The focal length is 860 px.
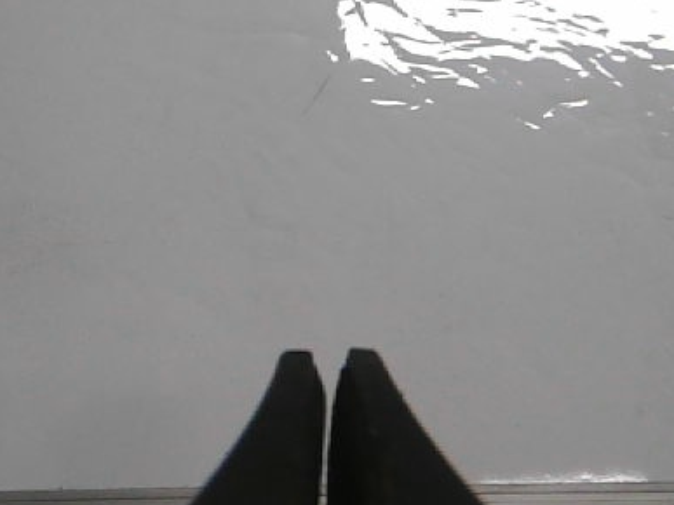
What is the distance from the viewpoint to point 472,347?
0.268m

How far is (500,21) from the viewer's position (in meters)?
0.295

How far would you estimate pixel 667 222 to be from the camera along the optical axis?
0.921 feet

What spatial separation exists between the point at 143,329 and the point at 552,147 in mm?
145

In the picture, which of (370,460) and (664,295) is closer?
(370,460)

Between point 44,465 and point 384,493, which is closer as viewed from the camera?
point 384,493

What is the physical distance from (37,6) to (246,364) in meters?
0.140

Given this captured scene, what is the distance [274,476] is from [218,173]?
0.200 metres

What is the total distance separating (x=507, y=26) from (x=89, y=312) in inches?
6.63

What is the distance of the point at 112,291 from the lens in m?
0.264

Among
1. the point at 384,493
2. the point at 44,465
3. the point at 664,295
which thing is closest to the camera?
the point at 384,493

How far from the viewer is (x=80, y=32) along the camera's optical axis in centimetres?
28.3

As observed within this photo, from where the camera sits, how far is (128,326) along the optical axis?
26.3cm

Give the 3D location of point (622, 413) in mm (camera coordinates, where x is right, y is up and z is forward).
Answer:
(86, -48, 267)

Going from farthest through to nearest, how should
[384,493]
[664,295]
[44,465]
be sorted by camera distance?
[664,295] > [44,465] > [384,493]

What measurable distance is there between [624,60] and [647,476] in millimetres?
135

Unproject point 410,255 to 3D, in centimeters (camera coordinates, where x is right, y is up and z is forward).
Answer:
(2.3, -0.1, 27.3)

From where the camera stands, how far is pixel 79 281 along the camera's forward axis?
0.265m

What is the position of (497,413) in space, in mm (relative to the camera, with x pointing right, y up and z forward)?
(48, -48, 265)

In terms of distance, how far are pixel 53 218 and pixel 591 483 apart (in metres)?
0.181

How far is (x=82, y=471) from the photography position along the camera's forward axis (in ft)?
0.835

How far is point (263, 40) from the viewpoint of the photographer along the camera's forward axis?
0.941 feet

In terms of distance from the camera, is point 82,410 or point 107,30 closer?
point 82,410
